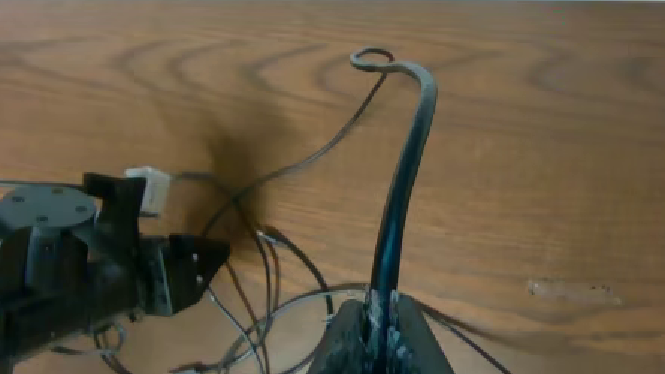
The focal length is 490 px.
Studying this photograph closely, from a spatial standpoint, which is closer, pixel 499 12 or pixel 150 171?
pixel 150 171

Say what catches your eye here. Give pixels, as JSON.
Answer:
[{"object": "black cable", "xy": [413, 154]}]

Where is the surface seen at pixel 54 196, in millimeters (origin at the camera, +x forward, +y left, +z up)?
(365, 200, -7)

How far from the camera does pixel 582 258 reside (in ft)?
1.442

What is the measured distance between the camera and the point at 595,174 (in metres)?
0.452

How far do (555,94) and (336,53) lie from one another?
0.821ft

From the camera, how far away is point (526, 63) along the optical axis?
498mm

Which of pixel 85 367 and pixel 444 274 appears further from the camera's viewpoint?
pixel 85 367

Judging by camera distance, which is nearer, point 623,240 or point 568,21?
point 623,240

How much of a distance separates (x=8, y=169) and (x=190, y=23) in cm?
31.6

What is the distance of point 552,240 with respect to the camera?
1.480 feet

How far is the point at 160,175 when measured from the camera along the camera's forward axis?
462 millimetres

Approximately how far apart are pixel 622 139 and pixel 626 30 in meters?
0.120

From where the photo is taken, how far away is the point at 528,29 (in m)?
0.507

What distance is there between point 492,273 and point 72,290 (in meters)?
0.355

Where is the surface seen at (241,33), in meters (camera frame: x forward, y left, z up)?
(0.620, 0.115, 0.196)

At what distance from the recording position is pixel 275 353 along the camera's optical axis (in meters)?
0.509

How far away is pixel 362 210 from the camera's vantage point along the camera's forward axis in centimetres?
51.6
